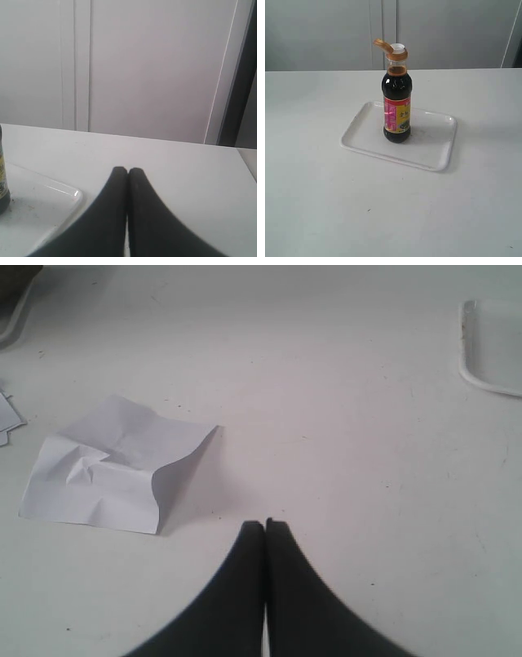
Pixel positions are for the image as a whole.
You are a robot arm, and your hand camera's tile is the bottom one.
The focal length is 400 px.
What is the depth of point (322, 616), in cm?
7.3
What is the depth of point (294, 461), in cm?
31.9
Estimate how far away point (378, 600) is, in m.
0.24
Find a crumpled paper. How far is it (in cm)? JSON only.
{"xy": [115, 465], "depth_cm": 28.2}
